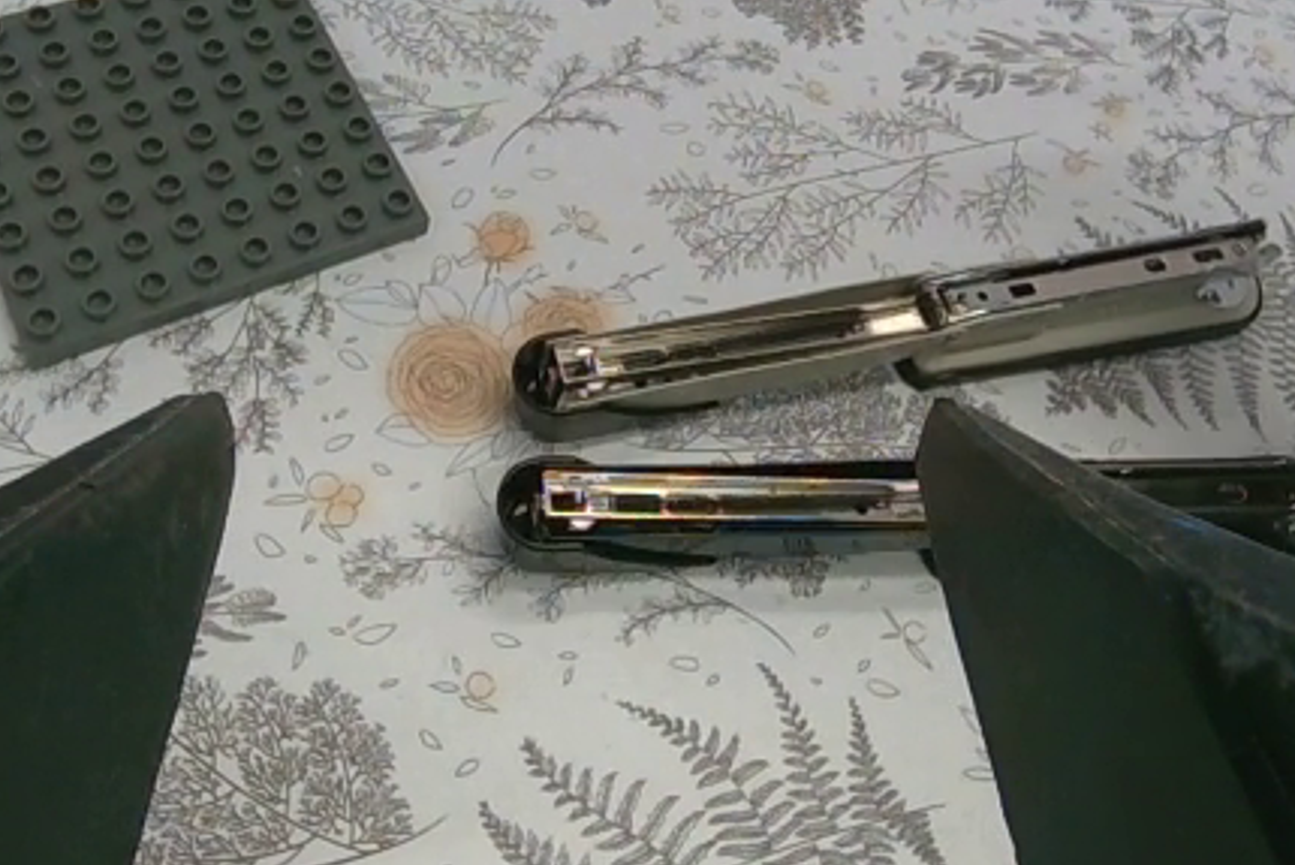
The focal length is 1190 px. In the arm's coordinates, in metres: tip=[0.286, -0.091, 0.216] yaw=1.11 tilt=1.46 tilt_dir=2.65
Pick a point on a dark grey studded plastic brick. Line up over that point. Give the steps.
Dark grey studded plastic brick: pixel (167, 146)
Going straight down, the gripper lands at: (425, 753)
Offset right in the image ≈ -0.097 m
Offset up in the image ≈ 0.175 m
Image right, in the arm's axes = (cos(yaw), sin(yaw)) = (cos(1.11), sin(1.11)) = (0.445, 0.896)
Image up, in the arm's axes = (-sin(yaw), cos(yaw)) = (-0.896, 0.445)
Move = offset right × image right + offset up × image up = -0.097 × (0.445, 0.896) + 0.175 × (-0.896, 0.445) = (-0.200, -0.009) m
Target = tip + move = (0.286, -0.091) + (-0.200, -0.009) = (0.086, -0.100) m
Distance to move = √((-0.200)² + (-0.009)²) = 0.200 m
Lined up already (within 0.02 m)? 0.200 ≥ 0.02, so no
